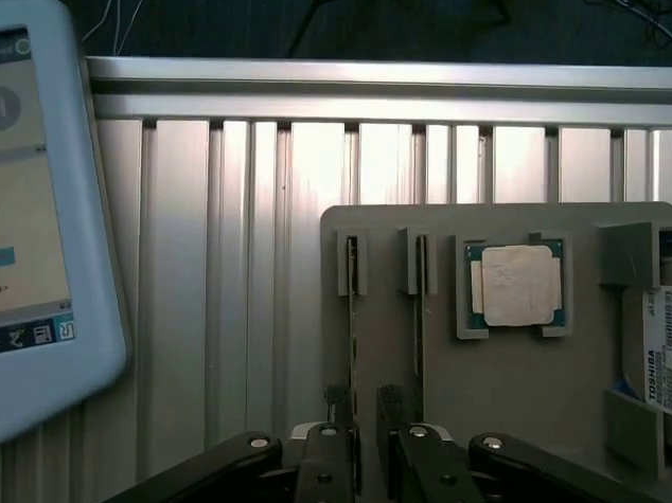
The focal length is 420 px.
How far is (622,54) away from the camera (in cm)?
109.3

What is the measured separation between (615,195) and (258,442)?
0.25 metres

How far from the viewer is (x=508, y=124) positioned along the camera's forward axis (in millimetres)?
250

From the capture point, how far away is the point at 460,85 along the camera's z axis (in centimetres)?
24.9

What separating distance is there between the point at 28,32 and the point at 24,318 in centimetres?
14.8

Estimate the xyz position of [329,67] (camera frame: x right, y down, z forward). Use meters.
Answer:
(-0.004, -0.109, 0.248)

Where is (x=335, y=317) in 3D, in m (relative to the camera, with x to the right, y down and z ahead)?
(0.000, 0.038, 0.239)

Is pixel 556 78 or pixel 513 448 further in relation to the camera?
pixel 556 78

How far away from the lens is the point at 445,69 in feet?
0.82

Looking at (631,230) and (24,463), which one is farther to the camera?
(24,463)

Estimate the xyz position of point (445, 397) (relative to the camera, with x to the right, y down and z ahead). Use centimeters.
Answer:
(6.2, 8.3, 23.5)

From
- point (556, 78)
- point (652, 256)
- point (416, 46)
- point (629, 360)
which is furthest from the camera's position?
point (416, 46)

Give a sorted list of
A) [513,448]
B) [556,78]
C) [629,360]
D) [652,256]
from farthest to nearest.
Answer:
1. [556,78]
2. [629,360]
3. [652,256]
4. [513,448]

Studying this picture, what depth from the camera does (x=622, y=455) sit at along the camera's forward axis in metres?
0.22

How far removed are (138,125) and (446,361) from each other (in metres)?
0.23

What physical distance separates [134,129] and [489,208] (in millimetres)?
212

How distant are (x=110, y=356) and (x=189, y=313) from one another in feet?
0.15

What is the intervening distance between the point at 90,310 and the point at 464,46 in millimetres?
1135

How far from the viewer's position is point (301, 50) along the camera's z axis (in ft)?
3.52

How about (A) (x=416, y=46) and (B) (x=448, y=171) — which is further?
(A) (x=416, y=46)

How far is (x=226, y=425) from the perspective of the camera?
0.24 metres

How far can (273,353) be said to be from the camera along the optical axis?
0.24 m

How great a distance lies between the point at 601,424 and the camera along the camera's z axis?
0.774 feet
